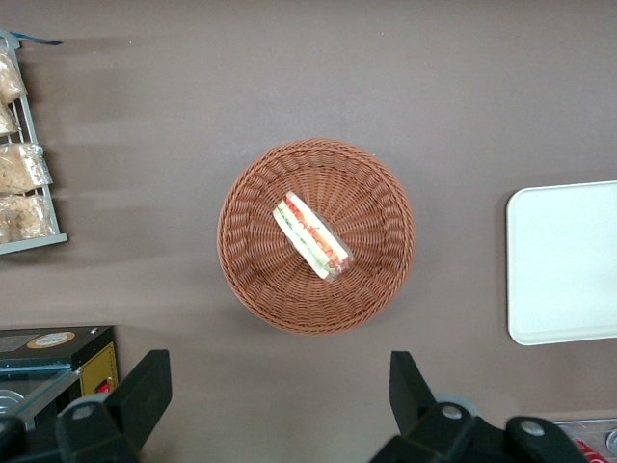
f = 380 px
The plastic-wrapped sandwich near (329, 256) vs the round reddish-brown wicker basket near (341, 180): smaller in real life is the plastic-wrapped sandwich.
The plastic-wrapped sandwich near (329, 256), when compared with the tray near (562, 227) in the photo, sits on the left.
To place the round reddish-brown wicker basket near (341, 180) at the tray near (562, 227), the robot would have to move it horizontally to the right in the image.
